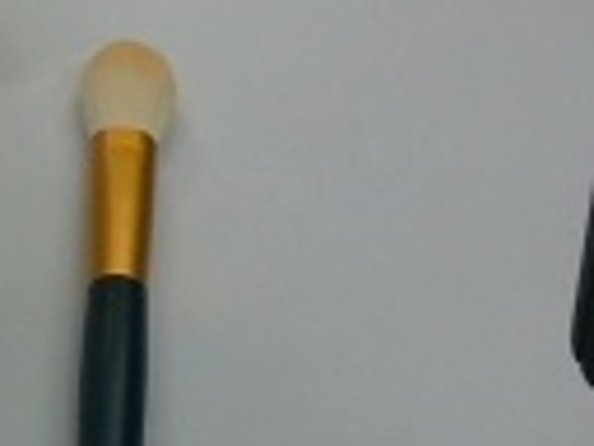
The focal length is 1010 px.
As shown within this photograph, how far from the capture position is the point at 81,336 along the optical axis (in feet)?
0.67

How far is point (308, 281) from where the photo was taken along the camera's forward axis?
0.776 feet

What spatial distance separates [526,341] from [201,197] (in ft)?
0.27

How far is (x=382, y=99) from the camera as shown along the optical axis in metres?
0.29

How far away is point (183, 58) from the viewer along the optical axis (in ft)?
0.92

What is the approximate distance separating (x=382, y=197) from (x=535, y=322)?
47 millimetres

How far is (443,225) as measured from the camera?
0.27 m

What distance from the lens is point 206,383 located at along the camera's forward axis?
20.8 centimetres

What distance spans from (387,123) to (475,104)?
3.4cm

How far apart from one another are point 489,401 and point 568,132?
0.361 ft

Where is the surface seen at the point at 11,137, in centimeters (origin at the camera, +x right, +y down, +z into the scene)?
(-7.0, -2.1, 23.8)

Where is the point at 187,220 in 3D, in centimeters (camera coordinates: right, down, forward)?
(-2.6, -0.1, 23.8)

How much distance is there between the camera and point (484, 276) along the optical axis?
0.839 feet

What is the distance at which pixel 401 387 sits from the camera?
0.22 meters

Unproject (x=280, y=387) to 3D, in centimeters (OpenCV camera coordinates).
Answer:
(-0.4, 3.4, 21.4)

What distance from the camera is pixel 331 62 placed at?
0.984 feet
